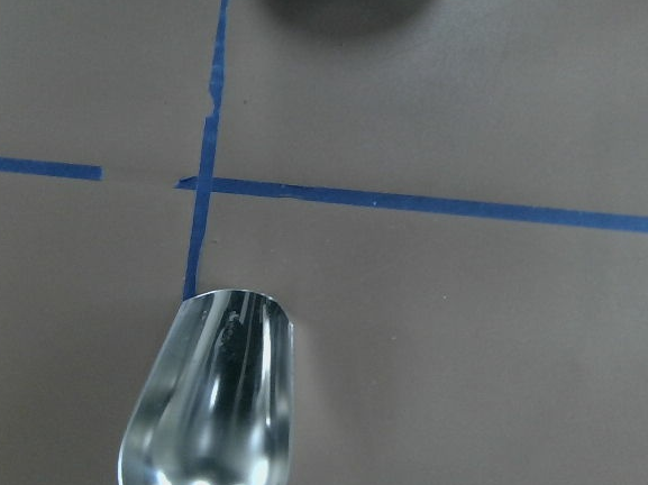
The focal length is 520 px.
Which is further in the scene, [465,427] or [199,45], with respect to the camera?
[199,45]

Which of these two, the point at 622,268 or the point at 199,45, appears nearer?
the point at 622,268

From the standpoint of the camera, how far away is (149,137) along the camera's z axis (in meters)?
0.350

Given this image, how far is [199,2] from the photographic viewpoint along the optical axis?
353 millimetres

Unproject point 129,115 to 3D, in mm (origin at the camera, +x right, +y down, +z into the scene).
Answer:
(-131, -86, 353)

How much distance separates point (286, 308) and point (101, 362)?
0.423ft

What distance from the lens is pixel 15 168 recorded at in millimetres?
359

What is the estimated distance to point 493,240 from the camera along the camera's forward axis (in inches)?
12.83

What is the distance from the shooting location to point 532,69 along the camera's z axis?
330 mm

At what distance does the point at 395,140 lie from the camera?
33.5 cm

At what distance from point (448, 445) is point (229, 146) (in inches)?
9.32

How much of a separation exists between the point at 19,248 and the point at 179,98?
0.150 metres

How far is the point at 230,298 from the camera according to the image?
32.5 centimetres

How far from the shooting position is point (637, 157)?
321 millimetres

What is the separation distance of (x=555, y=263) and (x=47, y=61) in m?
0.365

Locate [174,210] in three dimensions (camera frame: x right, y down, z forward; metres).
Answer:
(-0.099, -0.021, 0.346)

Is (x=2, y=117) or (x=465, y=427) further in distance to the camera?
(x=2, y=117)

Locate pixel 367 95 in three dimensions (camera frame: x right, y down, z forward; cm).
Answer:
(2.8, -9.5, 33.8)

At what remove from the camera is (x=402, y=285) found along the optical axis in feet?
1.080

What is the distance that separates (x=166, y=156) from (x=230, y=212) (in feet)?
0.191

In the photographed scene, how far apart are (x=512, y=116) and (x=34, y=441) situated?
0.378 m
